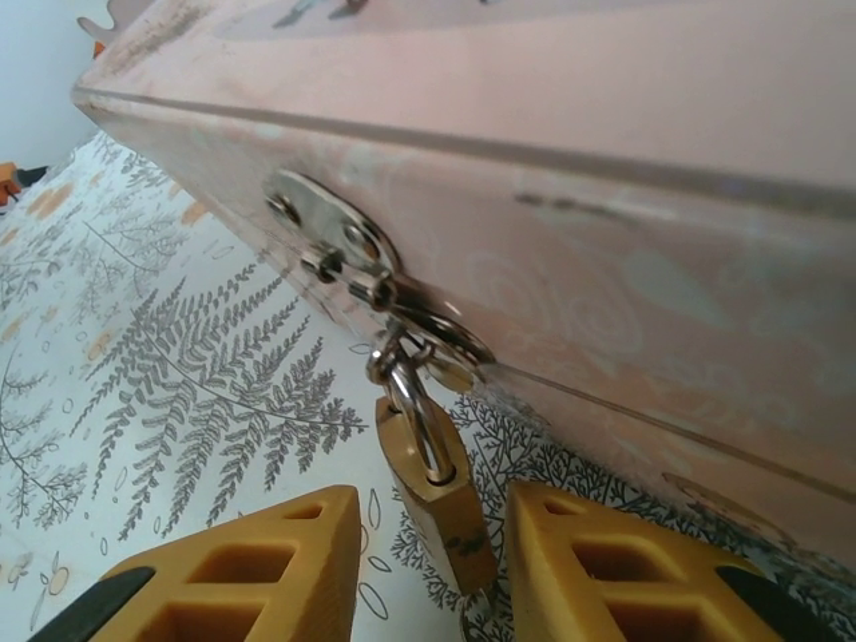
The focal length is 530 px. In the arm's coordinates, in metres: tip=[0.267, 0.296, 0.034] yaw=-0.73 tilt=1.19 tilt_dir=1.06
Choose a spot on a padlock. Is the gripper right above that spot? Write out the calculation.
Padlock: at (435, 495)
Going straight down, the gripper lands at: (432, 511)
Error right in the image ~ 0.010 m
Error up in the image ~ -0.005 m, after correcting for the viewing angle (in raw pixels, the point is above the landing spot)
Image right, in the arm's axes = (cos(yaw), sin(yaw)) = (cos(-0.73), sin(-0.73)) = (0.745, -0.667)
Image up, in the arm's axes = (-sin(yaw), cos(yaw)) = (0.667, 0.745)
Move = error right * image right + error up * image up = 0.010 * (0.745, -0.667) + (-0.005) * (0.667, 0.745) = (0.004, -0.010) m
Goal = tip + move = (0.267, 0.296) + (0.004, -0.010) = (0.271, 0.286) m
Distance to move = sqrt(0.004**2 + (-0.010)**2) = 0.011 m
Lined up (within 0.02 m)? 0.011 < 0.02, so yes
